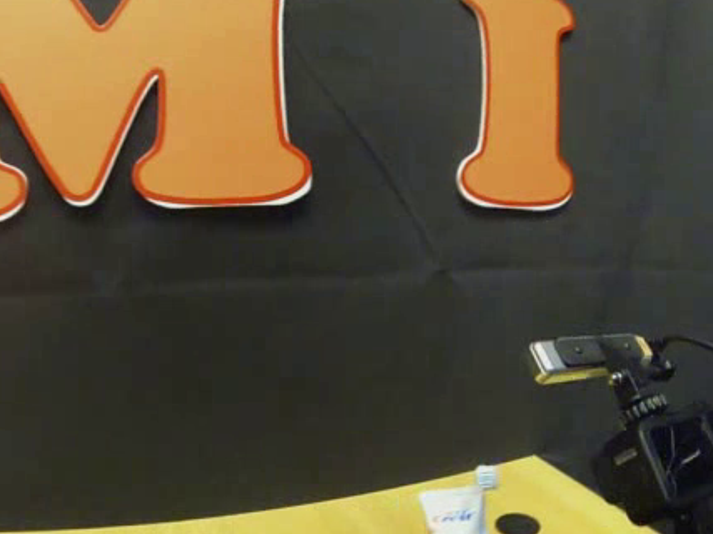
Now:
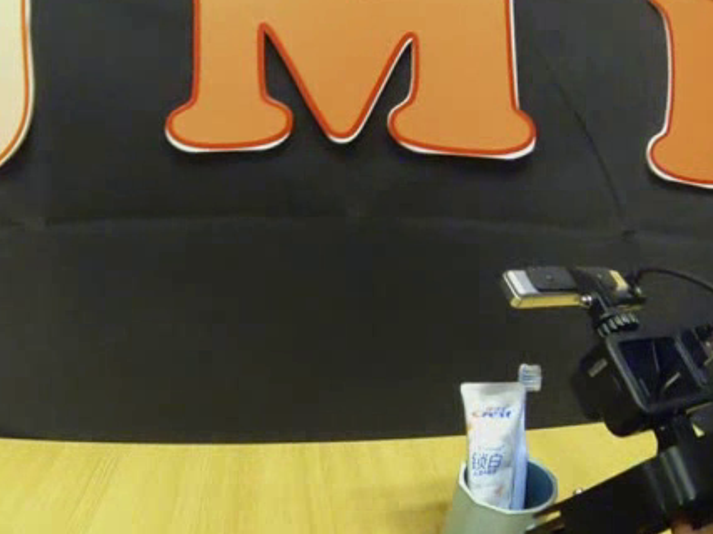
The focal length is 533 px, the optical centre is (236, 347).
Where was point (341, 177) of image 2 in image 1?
[90, 244]
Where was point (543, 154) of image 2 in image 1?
[324, 193]
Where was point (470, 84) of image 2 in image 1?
[228, 121]
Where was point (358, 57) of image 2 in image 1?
[96, 105]
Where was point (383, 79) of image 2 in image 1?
[124, 127]
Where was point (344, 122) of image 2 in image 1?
[83, 182]
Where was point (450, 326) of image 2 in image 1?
[234, 395]
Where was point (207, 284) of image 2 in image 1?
out of view
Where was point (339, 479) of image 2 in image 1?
out of view
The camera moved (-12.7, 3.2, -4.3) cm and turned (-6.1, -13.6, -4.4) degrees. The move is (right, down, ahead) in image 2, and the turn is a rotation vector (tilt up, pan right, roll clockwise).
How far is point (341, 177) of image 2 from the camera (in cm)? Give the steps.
Match in image 1: (90, 244)
Lens distortion: too large to triangulate
Depth by eye ~ 52.6 cm
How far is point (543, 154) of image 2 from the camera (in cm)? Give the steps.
Match in image 1: (324, 193)
Lens distortion: too large to triangulate
Depth by eye ~ 48.9 cm
